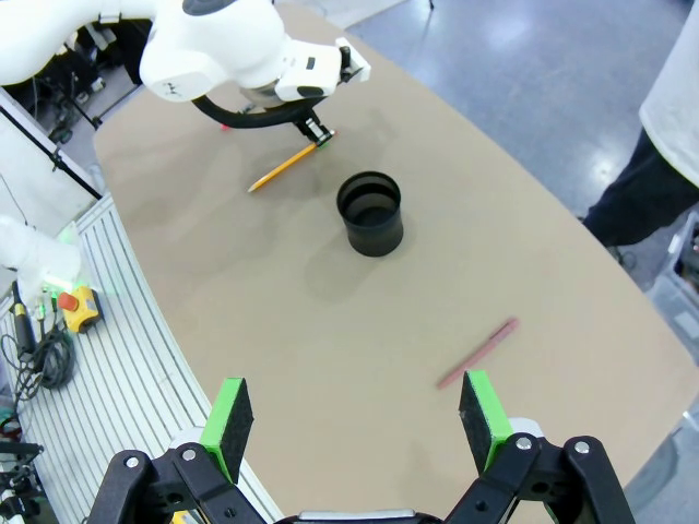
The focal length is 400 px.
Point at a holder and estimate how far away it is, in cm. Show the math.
Position in the image: (369, 213)
Edges: (366, 171), (373, 256)
Apparent size = √((373 − 366)² + (256 − 171)²) = 85 px
Actual size ≈ 11.9 cm
Distance = focal length × actual size ÷ apparent size = 400 × 11.9 ÷ 85 = 56.0 cm
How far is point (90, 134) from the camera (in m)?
2.17
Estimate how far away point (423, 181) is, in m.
0.60
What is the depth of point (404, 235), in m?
0.57
